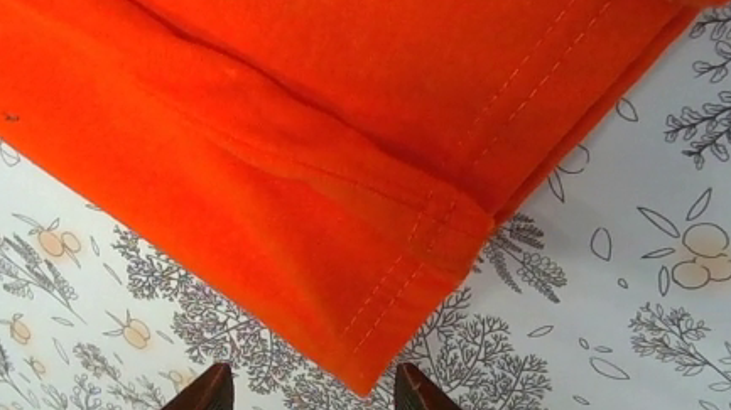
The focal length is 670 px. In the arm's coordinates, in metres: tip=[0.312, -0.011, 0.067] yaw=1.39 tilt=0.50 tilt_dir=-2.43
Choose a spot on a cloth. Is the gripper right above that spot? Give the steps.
Cloth: pixel (311, 83)
Spot straight below the gripper: (380, 277)
Offset right in the image ≈ -0.023 m
Offset up in the image ≈ 0.051 m
Image right, in the arm's axes = (cos(yaw), sin(yaw)) = (cos(1.39), sin(1.39)) = (0.180, 0.984)
Image up, in the arm's axes = (-sin(yaw), cos(yaw)) = (-0.984, 0.180)
Move = offset right × image right + offset up × image up = -0.023 × (0.180, 0.984) + 0.051 × (-0.984, 0.180) = (-0.054, -0.013) m
Target = tip + move = (0.312, -0.011) + (-0.054, -0.013) = (0.258, -0.024) m
Length of the move = √((-0.054)² + (-0.013)²) = 0.056 m
Lined up (within 0.02 m)? 0.056 ≥ 0.02, so no
